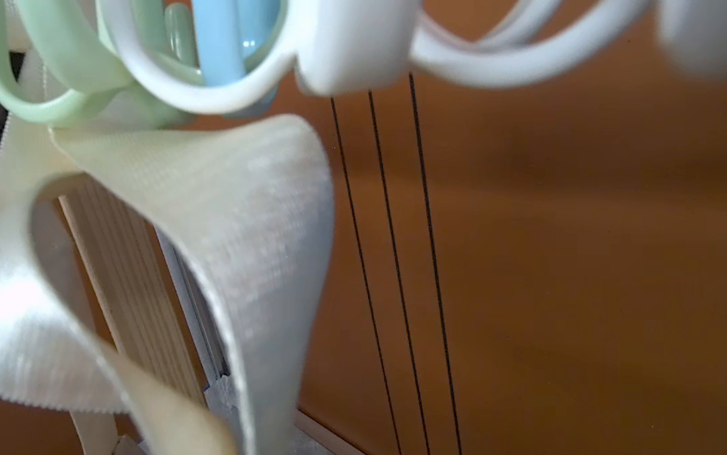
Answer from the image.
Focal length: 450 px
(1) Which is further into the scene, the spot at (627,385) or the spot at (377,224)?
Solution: The spot at (377,224).
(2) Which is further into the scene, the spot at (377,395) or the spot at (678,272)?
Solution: The spot at (377,395).
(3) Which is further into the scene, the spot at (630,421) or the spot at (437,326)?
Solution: The spot at (437,326).
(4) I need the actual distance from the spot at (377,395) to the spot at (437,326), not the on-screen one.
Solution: 14.0 cm.
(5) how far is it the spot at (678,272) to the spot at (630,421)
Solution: 11.0 cm.
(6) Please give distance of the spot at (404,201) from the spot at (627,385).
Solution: 17.4 cm.
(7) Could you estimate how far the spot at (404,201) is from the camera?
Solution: 37.8 cm.
